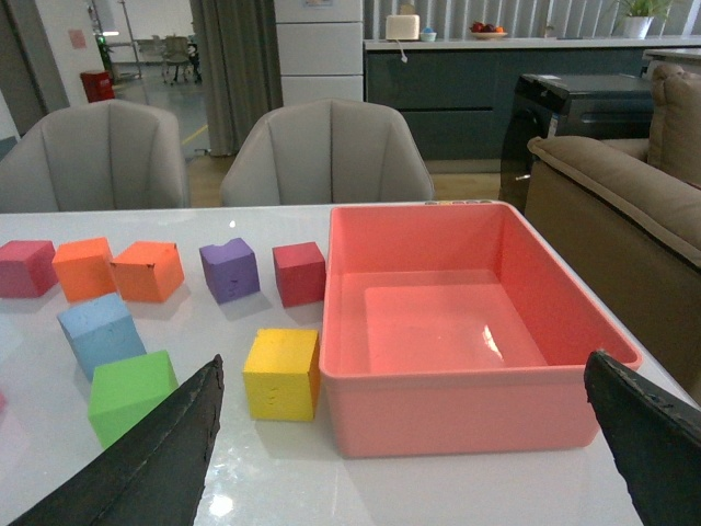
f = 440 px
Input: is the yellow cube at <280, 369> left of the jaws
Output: Yes
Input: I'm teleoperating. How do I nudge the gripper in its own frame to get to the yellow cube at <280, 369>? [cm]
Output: 7.0 to the left, 19.8 down, 21.0 forward
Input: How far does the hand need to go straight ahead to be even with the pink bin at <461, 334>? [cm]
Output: 33.4
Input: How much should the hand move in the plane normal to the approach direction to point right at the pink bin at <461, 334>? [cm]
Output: 12.2 to the right, 25.9 down
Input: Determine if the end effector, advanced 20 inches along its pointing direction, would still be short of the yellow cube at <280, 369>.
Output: No
